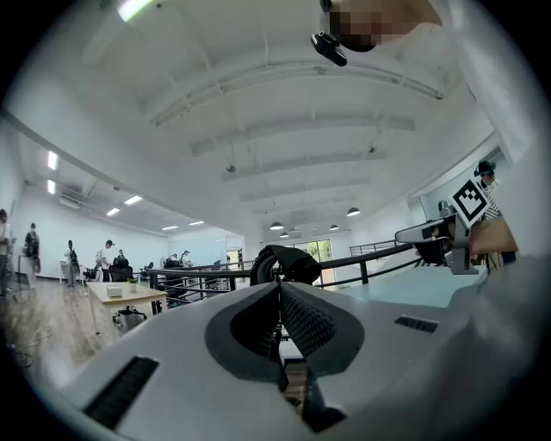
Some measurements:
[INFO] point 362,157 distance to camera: 3.36 meters
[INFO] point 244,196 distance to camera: 5.24 meters
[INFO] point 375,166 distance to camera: 3.80 meters
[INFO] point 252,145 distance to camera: 2.84 meters
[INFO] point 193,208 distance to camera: 2.76 meters
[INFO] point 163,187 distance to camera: 1.90 meters
